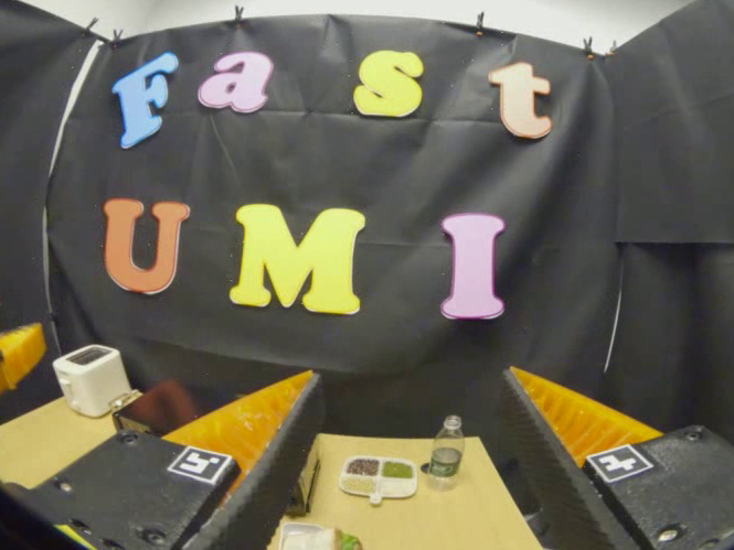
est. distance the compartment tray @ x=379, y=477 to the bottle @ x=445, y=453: 172 mm
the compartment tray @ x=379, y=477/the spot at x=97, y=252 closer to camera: the compartment tray @ x=379, y=477
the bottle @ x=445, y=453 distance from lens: 591 mm
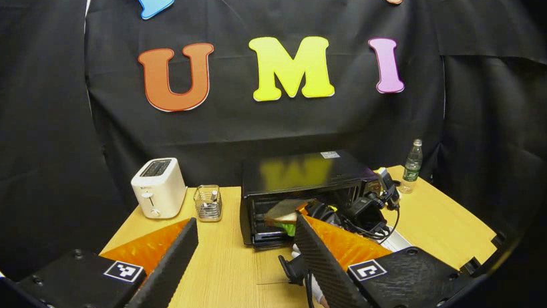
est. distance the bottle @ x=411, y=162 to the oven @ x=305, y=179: 398 mm
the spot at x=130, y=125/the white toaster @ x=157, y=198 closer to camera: the white toaster @ x=157, y=198
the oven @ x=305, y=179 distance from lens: 464 mm
